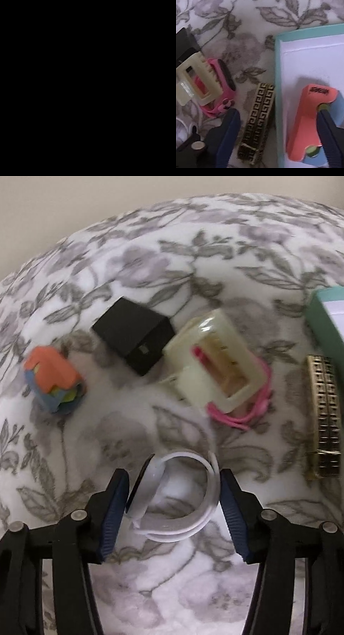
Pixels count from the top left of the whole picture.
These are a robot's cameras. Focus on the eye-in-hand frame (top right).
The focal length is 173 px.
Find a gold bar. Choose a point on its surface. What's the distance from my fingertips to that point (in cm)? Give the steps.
Where the fingertips would meet: pixel (278, 114), depth ≈ 12.9 cm
Gold bar: pixel (258, 127), depth ≈ 15.5 cm
Ahead = object depth - fingertip depth = 15.5 - 12.9 = 2.6 cm
Right of the fingertips ≈ -1.8 cm
Down from the fingertips ≈ 2.0 cm
Distance = √(ahead² + right² + down²) = √(2.6² + (-1.8)² + 2.0²) = 3.7 cm
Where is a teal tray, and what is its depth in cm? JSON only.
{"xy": [278, 93], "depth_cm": 14.9}
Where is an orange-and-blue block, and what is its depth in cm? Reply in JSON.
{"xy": [307, 122], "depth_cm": 13.7}
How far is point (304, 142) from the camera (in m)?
0.132
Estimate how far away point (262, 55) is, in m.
0.196
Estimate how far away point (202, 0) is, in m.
0.258
